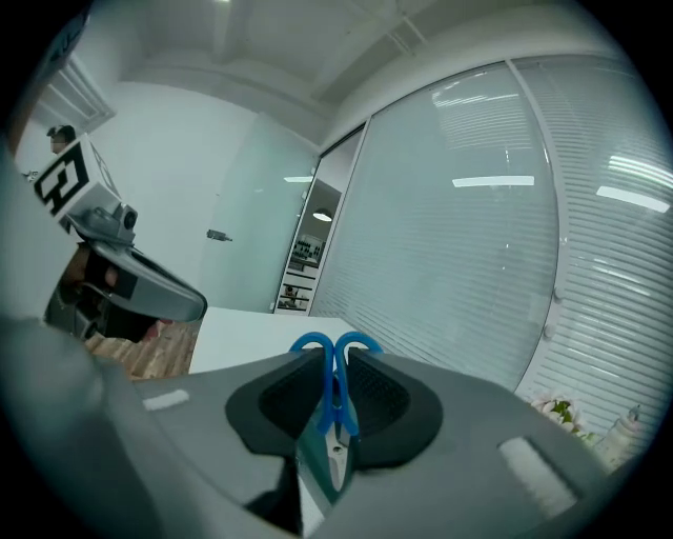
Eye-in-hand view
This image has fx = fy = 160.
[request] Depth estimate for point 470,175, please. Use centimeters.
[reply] 45.3
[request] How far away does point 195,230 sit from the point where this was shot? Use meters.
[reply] 1.185
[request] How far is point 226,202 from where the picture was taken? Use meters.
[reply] 1.322
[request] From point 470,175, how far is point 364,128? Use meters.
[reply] 1.126
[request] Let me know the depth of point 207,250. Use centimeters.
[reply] 130.2
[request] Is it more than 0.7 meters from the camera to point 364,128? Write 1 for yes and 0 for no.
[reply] 1
